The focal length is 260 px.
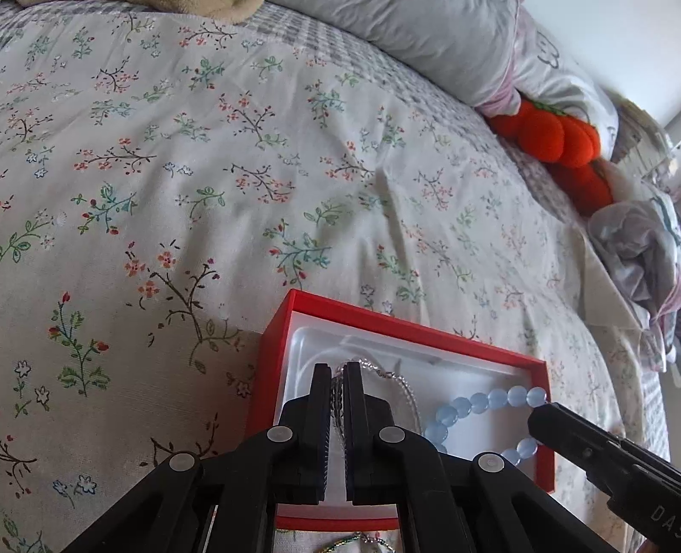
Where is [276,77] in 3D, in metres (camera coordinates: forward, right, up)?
(0.269, -0.068, 0.220)

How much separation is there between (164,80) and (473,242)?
15.41 inches

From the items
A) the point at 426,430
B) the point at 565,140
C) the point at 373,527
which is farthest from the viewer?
the point at 565,140

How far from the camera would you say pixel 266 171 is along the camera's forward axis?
0.240 meters

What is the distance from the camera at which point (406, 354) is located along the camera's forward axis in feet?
0.520

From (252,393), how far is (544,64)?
937 mm

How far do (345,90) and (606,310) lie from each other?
0.547 meters

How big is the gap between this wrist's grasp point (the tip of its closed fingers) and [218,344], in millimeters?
66

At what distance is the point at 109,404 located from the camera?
0.108 metres

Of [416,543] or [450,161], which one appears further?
[450,161]

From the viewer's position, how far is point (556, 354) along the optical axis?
1.000 ft

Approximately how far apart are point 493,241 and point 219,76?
1.276ft

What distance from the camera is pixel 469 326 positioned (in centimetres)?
24.5

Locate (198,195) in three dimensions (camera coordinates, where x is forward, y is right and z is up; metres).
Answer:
(0.187, -0.095, 0.061)

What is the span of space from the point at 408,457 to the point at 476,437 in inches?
4.46

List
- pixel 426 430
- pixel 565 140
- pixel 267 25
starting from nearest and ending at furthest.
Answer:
pixel 426 430 < pixel 267 25 < pixel 565 140

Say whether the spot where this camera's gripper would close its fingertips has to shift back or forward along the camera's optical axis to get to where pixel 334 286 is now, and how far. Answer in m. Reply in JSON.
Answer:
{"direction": "forward", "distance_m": 0.072}

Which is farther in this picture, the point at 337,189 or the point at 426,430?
the point at 337,189

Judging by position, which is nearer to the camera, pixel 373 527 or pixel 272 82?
pixel 373 527

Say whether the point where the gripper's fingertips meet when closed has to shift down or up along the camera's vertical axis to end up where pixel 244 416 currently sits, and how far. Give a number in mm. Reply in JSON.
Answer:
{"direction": "down", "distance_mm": 29}

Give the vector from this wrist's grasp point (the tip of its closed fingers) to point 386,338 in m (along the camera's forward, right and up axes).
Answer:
(0.022, 0.023, 0.009)

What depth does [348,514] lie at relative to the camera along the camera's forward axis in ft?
0.331

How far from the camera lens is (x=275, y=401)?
0.106 meters

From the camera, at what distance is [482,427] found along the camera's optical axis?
0.157 metres

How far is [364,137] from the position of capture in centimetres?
31.1

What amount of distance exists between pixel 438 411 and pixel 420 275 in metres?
0.119

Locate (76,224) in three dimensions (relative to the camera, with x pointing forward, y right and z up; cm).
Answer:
(13.2, -15.5, 3.7)
